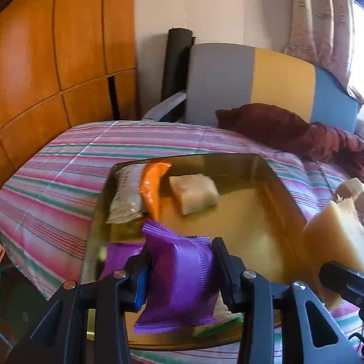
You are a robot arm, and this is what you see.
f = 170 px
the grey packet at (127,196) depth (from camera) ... 22.6 cm
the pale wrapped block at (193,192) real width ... 7.0 cm
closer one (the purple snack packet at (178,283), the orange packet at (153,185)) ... the purple snack packet
